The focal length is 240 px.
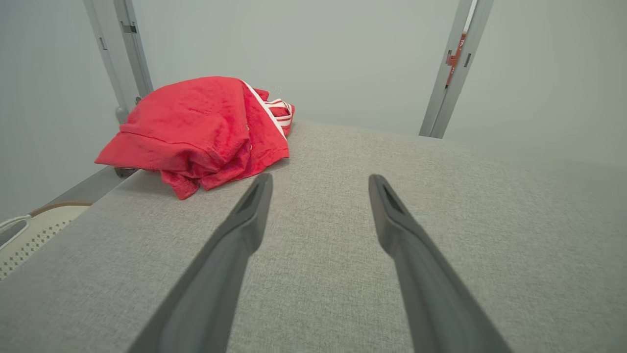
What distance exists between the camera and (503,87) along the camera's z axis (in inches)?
25.38

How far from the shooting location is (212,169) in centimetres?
27.4

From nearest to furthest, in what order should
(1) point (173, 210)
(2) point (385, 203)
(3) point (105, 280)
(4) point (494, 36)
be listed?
(2) point (385, 203), (3) point (105, 280), (1) point (173, 210), (4) point (494, 36)

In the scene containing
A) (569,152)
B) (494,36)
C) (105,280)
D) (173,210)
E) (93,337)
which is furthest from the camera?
(569,152)

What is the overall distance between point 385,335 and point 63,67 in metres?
0.937

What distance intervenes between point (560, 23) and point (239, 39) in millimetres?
850

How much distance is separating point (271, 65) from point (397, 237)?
76.9 centimetres

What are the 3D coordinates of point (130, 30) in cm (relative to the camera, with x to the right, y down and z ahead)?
(-60.8, -46.0, 76.5)

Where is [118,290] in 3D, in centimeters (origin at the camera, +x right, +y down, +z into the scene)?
(-16.0, 10.1, 19.0)

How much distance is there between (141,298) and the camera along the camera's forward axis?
186mm

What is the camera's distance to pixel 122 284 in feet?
0.634

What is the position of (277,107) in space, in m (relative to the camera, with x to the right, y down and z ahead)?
(-0.061, -0.108, 0.417)

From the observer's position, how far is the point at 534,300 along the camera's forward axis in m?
0.191

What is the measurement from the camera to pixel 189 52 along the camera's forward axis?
774mm

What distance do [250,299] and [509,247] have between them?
0.831 ft

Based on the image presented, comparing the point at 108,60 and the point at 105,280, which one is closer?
the point at 105,280

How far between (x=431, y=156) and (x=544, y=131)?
23.14 inches

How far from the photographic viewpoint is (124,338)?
165 millimetres

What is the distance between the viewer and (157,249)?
220mm

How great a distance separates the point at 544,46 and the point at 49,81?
4.202ft

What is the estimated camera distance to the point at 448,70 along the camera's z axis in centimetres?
65.7

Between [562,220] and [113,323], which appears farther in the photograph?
[562,220]

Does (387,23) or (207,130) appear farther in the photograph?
(387,23)
